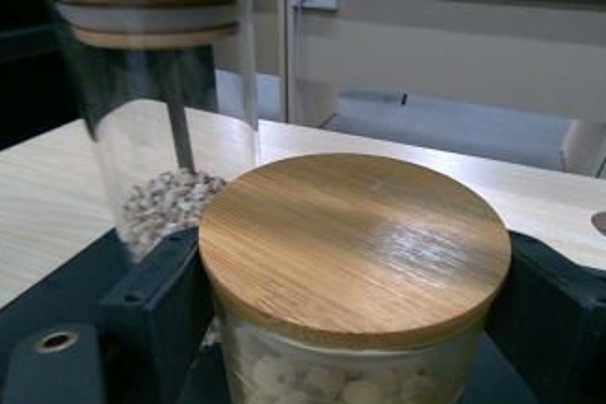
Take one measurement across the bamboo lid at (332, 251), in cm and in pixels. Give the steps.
Real span ≈ 6.1 cm
Opposite edges: (201, 245), (507, 259)
Apparent span = √((507 - 201)² + (259 - 245)²) = 306 px
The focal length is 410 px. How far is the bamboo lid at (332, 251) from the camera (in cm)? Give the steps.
Depth = focal length × real span / apparent span = 410 × 6.1 / 306 = 8.2 cm
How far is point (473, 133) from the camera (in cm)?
215.6
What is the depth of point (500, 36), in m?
1.427
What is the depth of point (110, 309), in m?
0.066
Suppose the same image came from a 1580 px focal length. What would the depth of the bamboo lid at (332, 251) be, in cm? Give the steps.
Depth = focal length × real span / apparent span = 1580 × 6.1 / 306 = 31.5 cm
